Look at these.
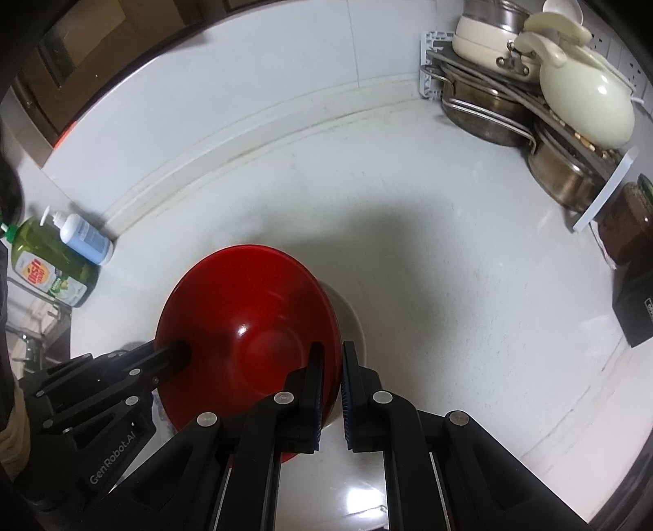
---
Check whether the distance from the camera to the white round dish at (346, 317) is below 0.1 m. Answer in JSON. {"estimate": false}
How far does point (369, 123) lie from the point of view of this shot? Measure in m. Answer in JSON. {"estimate_m": 0.374}
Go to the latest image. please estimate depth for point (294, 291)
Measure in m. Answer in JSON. {"estimate_m": 0.141}
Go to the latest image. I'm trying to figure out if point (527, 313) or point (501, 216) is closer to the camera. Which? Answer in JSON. {"estimate": "point (527, 313)"}
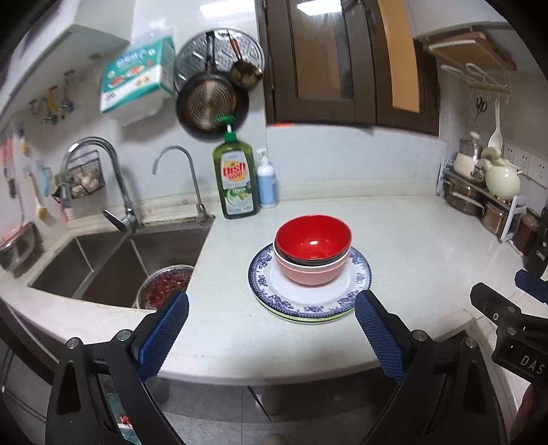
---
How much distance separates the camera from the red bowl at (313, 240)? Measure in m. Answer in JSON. {"estimate_m": 0.367}
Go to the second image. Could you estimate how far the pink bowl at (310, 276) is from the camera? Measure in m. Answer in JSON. {"estimate_m": 0.302}
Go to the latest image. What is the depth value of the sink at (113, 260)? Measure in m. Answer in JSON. {"estimate_m": 0.517}
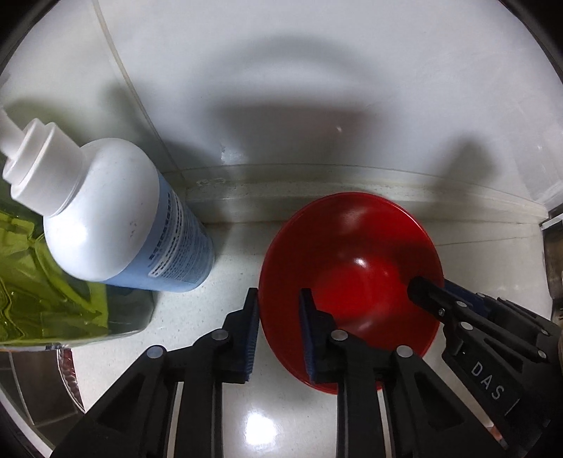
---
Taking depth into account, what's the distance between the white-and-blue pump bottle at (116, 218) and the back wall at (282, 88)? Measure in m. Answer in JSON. {"estimate_m": 0.084}
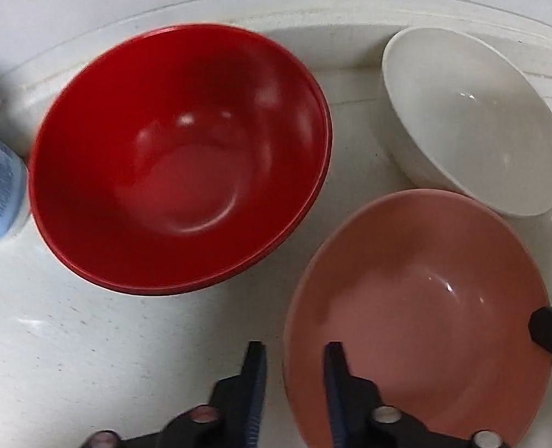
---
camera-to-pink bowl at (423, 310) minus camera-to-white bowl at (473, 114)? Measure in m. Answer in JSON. {"estimate_m": -0.061}
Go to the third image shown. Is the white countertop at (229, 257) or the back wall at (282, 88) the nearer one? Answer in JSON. {"estimate": "back wall"}
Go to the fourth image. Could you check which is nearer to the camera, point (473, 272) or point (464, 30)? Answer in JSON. {"estimate": "point (473, 272)"}
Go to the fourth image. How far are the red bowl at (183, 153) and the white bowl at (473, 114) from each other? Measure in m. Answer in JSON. {"estimate_m": 0.202}
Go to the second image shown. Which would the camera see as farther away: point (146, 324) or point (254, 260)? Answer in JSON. {"estimate": "point (254, 260)"}
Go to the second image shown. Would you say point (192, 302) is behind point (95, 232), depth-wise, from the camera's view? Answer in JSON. {"estimate": false}
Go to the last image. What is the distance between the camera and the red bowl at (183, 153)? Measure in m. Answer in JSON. {"estimate_m": 0.162}
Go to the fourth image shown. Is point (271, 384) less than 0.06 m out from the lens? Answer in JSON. {"estimate": false}
